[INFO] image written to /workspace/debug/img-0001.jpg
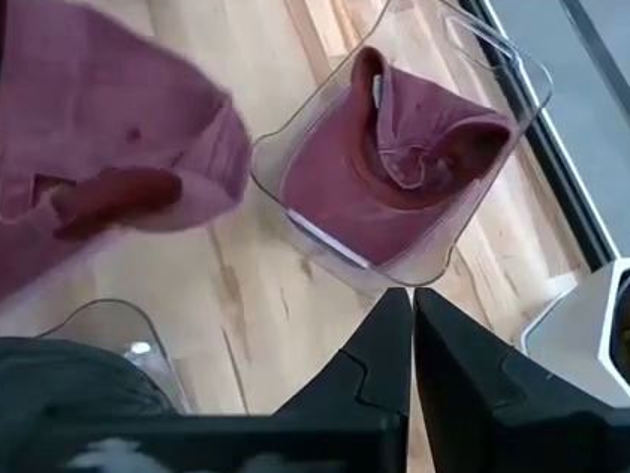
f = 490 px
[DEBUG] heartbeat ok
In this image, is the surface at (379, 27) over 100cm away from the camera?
no
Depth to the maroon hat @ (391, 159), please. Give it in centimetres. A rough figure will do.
~46cm
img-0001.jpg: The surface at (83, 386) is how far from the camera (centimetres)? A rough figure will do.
~34cm
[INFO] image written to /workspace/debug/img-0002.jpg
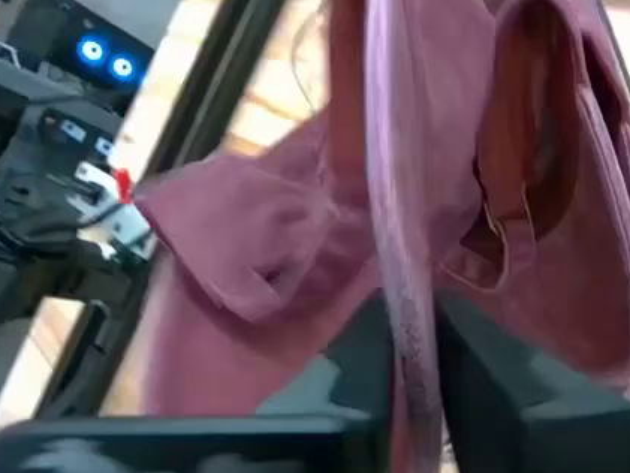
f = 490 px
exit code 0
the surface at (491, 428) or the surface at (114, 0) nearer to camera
the surface at (491, 428)
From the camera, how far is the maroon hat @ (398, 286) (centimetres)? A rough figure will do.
~8cm
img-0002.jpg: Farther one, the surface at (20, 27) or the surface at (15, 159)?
the surface at (15, 159)
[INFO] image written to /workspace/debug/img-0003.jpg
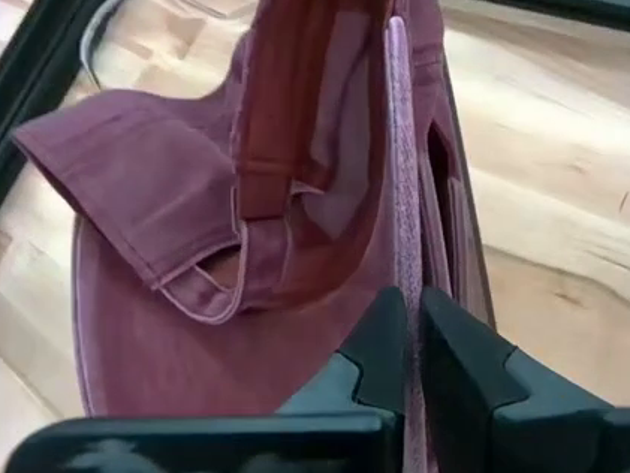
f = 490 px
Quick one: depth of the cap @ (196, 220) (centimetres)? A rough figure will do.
~22cm
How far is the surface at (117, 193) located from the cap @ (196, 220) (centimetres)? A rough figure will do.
~4cm
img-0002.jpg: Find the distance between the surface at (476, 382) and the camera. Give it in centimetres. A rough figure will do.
~7cm
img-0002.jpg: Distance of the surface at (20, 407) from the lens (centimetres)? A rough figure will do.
~61cm
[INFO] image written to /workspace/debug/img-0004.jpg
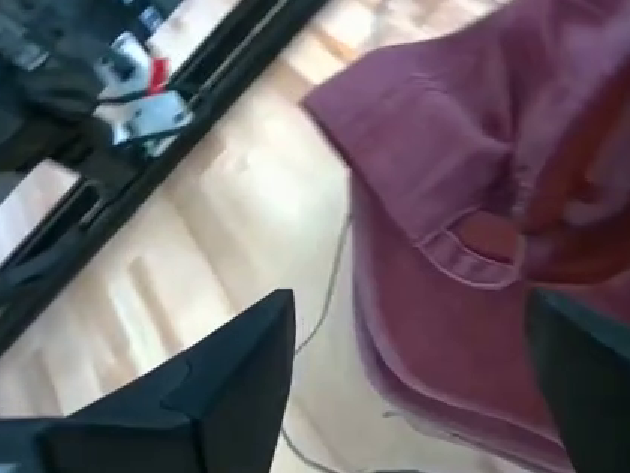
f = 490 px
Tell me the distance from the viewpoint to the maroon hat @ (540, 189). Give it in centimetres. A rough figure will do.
~18cm
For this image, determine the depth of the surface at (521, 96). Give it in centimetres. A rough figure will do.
~22cm
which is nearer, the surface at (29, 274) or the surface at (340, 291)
the surface at (340, 291)
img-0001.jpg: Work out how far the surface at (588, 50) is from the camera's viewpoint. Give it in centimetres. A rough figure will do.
~167cm
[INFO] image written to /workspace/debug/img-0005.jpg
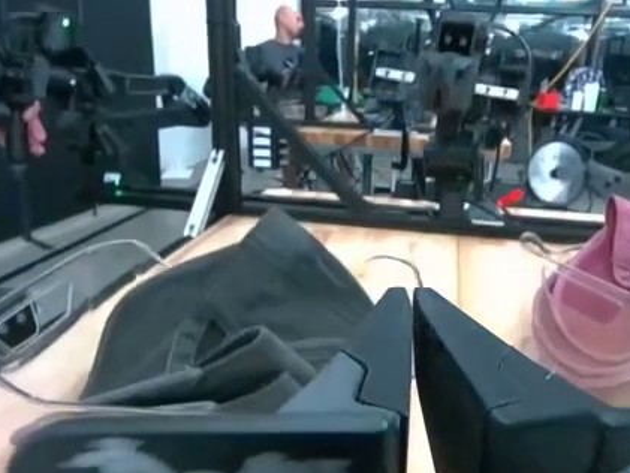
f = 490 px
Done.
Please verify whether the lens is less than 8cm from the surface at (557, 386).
yes
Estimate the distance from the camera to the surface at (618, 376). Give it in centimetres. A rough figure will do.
~35cm
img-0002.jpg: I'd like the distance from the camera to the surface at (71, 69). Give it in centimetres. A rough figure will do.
~191cm
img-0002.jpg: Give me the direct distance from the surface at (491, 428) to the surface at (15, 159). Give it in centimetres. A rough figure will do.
~287cm
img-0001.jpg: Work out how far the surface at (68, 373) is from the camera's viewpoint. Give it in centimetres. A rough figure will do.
~33cm
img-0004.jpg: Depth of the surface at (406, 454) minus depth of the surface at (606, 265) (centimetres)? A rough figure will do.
~10cm
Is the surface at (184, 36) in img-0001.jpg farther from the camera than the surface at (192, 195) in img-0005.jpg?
no
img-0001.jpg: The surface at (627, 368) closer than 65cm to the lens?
yes
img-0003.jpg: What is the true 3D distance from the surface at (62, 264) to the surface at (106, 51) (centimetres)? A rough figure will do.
~18cm
